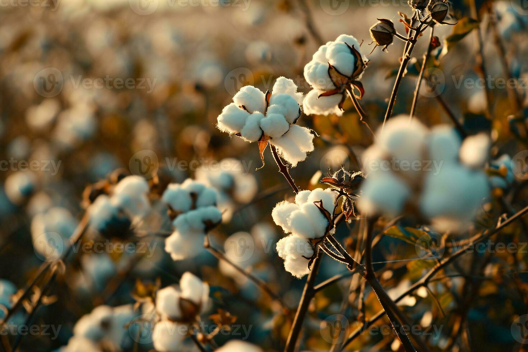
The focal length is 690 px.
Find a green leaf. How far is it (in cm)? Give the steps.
Location: (458, 33)
Opposite edges: (439, 59), (472, 18)
Size in the image = sqrt((472 - 439)**2 + (59 - 18)**2) = 53 px
Physical size ~ 4.0 cm
Depth = focal length * physical size / size in the image = 690 * 4.0 / 53 = 52.1 cm
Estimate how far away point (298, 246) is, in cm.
40.9
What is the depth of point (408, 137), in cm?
30.5
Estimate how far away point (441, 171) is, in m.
0.30
